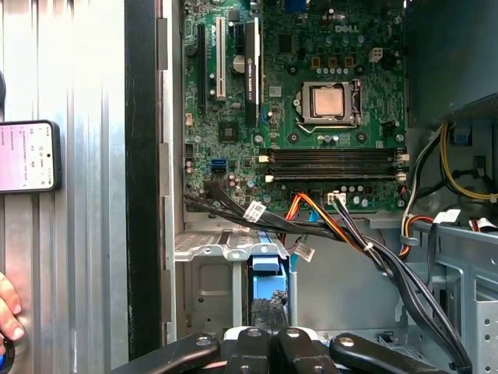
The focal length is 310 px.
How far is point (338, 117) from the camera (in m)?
0.334
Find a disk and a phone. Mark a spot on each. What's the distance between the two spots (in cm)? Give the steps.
Disk: pixel (266, 274), depth: about 19.9 cm
Phone: pixel (27, 156), depth: about 33.5 cm
Gap in the image plane: about 27.1 cm
Depth gap = 33.5 - 19.9 = 13.6 cm
Total distance = sqrt(gap in the image plane^2 + depth gap^2) = sqrt(27.1^2 + 13.6^2) = 30.3 cm
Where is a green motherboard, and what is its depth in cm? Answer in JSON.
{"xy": [296, 93], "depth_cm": 33.7}
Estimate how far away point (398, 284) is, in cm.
26.1
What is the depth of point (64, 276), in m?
0.349
